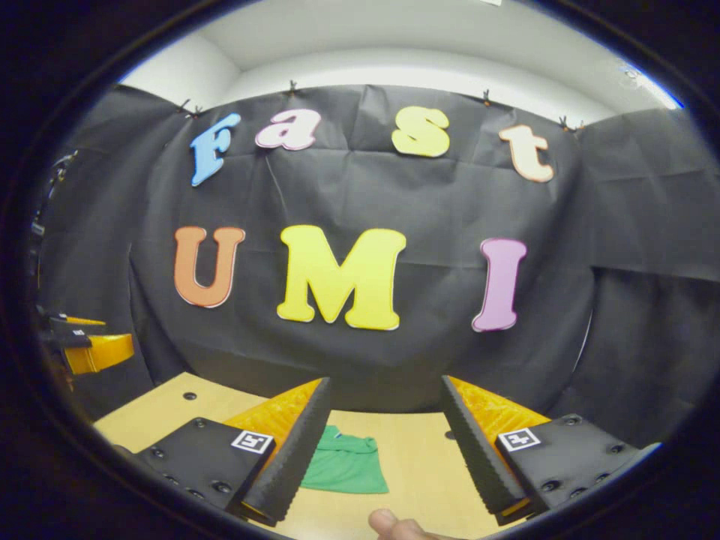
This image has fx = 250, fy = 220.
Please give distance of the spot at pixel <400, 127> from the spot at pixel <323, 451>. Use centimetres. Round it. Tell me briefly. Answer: Estimated: 115 centimetres.
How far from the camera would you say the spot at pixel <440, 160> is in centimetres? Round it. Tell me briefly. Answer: About 67 centimetres from the camera.
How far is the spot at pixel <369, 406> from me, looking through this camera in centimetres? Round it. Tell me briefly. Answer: Maybe 66 centimetres.
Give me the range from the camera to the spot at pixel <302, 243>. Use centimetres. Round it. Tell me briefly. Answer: It's roughly 68 centimetres from the lens.
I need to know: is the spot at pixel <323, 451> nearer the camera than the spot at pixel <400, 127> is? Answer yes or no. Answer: Yes
